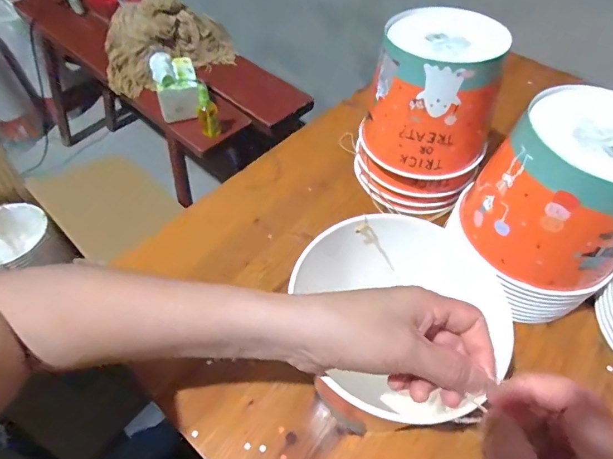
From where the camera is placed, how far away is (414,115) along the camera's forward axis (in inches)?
16.33

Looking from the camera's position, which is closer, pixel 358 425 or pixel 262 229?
pixel 358 425

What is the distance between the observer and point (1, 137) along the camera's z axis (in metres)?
1.382

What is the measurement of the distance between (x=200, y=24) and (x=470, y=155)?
88.9 centimetres

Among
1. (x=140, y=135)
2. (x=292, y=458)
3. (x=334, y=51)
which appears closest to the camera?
(x=292, y=458)

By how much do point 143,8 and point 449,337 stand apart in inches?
41.93

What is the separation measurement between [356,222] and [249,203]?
0.218m

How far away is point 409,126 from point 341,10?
0.854 metres

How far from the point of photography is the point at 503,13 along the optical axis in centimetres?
72.6

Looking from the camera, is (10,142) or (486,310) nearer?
(486,310)

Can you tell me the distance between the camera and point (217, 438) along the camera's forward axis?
1.174 feet

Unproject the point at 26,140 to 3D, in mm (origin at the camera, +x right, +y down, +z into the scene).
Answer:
(-994, -319, 1429)

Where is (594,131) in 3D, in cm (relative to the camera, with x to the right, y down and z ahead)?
(25.1, -8.5, 33.0)

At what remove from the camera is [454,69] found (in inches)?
14.65

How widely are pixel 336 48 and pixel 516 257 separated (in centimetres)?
98.7

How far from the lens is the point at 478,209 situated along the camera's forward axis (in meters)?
0.386

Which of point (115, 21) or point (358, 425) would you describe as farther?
point (115, 21)

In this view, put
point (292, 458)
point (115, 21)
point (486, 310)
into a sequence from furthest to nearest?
point (115, 21)
point (486, 310)
point (292, 458)

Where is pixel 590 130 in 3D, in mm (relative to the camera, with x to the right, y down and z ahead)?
(249, -87, 331)

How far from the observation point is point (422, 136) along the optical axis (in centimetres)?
42.6

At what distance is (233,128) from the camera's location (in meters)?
0.952

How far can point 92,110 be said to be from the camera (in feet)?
5.295

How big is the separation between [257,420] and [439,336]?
20.4cm
